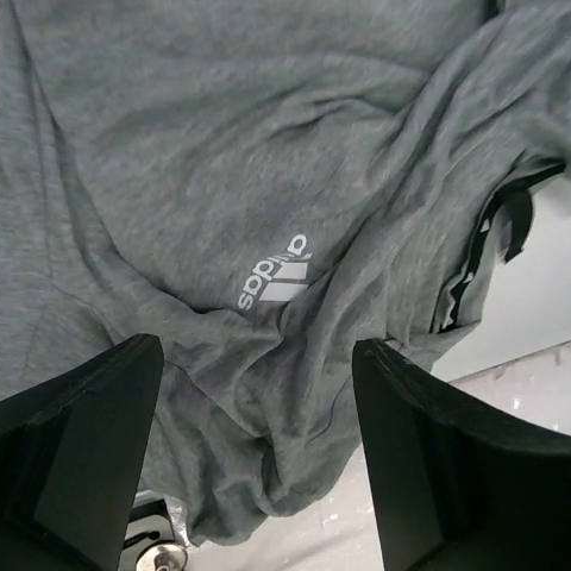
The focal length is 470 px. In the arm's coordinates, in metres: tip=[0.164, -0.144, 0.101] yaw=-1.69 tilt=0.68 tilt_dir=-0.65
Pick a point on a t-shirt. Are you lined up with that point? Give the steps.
T-shirt: at (262, 184)
Spot straight below the gripper: (197, 280)
Error right in the picture ≈ 0.033 m
Error up in the picture ≈ 0.043 m
Picture right, in the arm's axes = (cos(yaw), sin(yaw)) = (cos(-1.69), sin(-1.69)) = (-0.119, -0.993)
Picture up, in the arm's axes = (-sin(yaw), cos(yaw)) = (0.993, -0.119)
Move = error right × picture right + error up × picture up = 0.033 × (-0.119, -0.993) + 0.043 × (0.993, -0.119) = (0.039, -0.038) m
New position = tip + move = (0.164, -0.144) + (0.039, -0.038) = (0.203, -0.182) m
Length of the move = √(0.039² + (-0.038)²) = 0.054 m
Lined up (within 0.02 m)? 0.054 ≥ 0.02, so no
